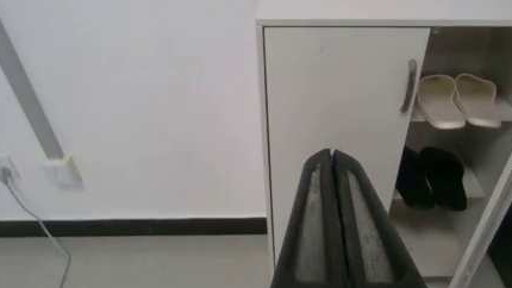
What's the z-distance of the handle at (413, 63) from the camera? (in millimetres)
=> 624
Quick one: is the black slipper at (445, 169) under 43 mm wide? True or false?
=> False
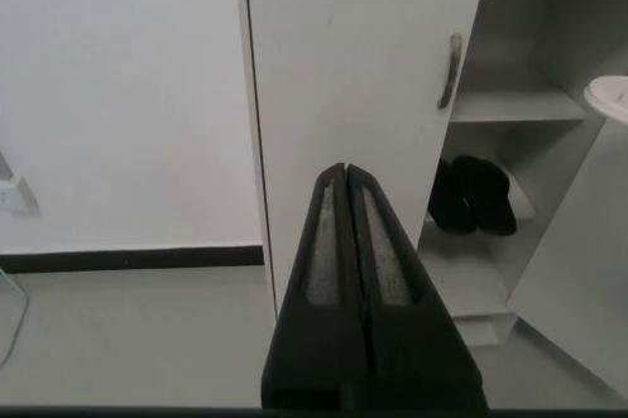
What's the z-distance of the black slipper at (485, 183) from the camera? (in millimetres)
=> 827
